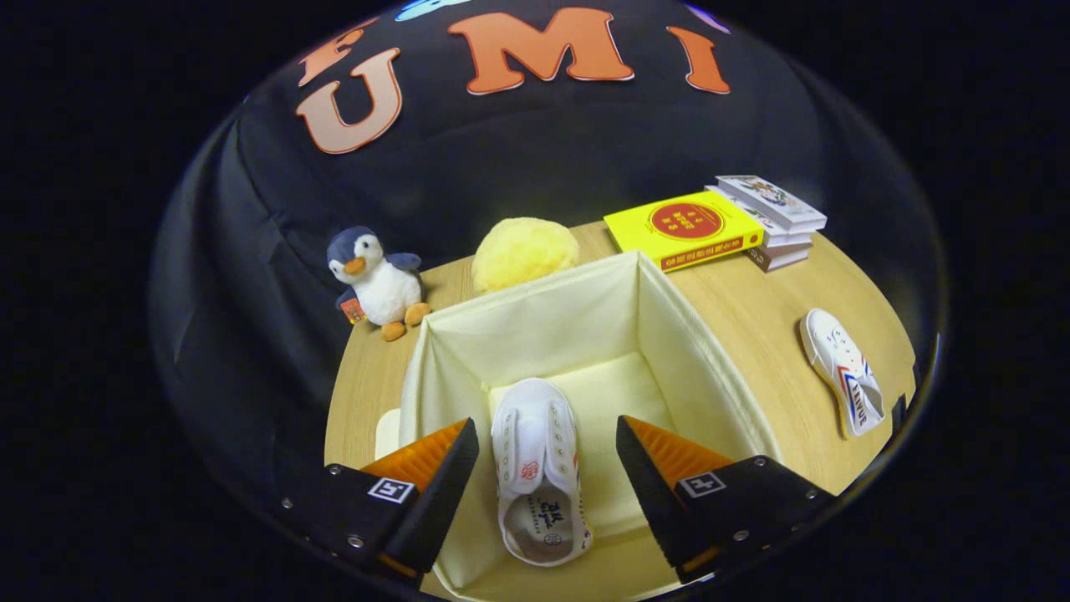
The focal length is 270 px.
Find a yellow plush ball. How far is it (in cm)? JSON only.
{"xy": [529, 247], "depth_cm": 35.5}
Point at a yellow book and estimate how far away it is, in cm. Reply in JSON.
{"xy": [689, 228], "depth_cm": 39.3}
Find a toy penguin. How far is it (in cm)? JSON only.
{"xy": [384, 283], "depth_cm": 41.5}
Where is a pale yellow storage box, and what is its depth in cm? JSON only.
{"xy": [596, 329], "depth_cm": 27.0}
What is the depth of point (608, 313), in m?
0.255
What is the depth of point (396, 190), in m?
0.550
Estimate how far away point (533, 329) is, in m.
0.250
